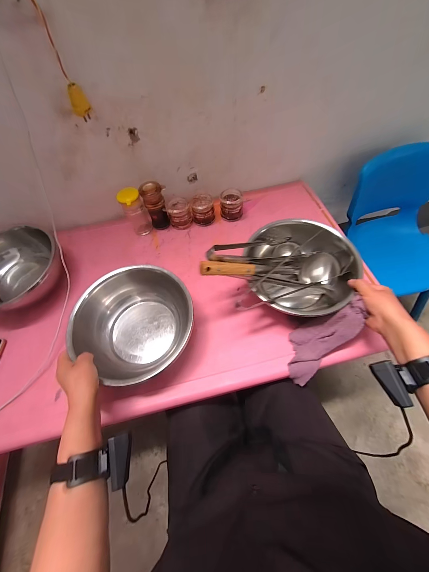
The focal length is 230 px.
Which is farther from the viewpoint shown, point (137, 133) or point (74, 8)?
point (137, 133)

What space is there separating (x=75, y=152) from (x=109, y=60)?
0.215m

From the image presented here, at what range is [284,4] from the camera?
1.427ft

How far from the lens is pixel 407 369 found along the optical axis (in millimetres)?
355

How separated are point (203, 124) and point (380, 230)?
0.820m

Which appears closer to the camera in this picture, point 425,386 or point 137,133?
point 425,386

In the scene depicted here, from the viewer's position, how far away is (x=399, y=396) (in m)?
0.354

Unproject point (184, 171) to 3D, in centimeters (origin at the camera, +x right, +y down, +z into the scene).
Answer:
(-8.9, -34.1, 68.3)

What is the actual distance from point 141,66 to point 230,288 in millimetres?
512

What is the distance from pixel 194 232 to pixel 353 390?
86.2 centimetres

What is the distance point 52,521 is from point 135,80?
763mm

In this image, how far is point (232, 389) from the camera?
1.612 feet

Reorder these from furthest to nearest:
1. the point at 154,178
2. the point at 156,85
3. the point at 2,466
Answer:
the point at 2,466 → the point at 154,178 → the point at 156,85

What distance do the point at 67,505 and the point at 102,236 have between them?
0.641 metres

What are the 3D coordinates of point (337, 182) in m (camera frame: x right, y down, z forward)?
(0.450, -0.379, 0.839)

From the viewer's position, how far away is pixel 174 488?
0.485 metres

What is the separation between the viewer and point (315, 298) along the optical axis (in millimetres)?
569

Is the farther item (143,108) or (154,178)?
(154,178)

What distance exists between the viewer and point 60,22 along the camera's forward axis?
0.398 metres

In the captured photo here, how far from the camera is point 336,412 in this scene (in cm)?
88.8

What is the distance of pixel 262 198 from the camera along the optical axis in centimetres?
75.7

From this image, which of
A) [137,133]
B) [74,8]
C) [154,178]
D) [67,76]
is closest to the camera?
[74,8]

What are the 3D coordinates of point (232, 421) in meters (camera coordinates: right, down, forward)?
(0.041, 0.319, 0.540)
